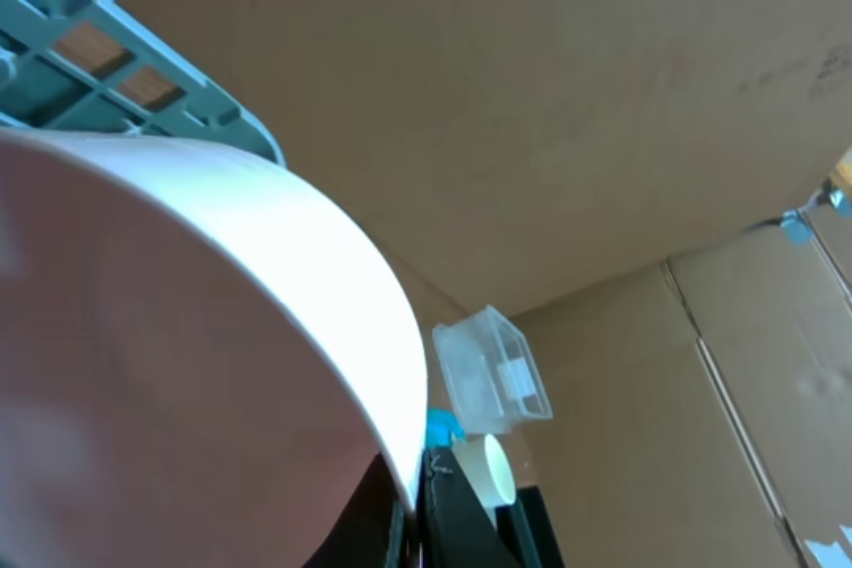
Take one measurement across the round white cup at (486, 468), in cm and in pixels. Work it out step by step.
Physical size ≈ 7.4 cm
Edge pixels: (473, 441), (505, 506)
Size in pixels = sqrt((505 - 473)^2 + (506 - 441)^2) = 72 px
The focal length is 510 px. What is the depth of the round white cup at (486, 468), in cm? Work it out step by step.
Depth = focal length * physical size / size in pixels = 510 * 7.4 / 72 = 52.4 cm
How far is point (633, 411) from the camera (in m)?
1.185
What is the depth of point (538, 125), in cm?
61.0
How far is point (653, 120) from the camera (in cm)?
65.8
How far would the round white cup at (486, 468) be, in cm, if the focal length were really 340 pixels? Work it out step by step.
Depth = focal length * physical size / size in pixels = 340 * 7.4 / 72 = 34.9 cm
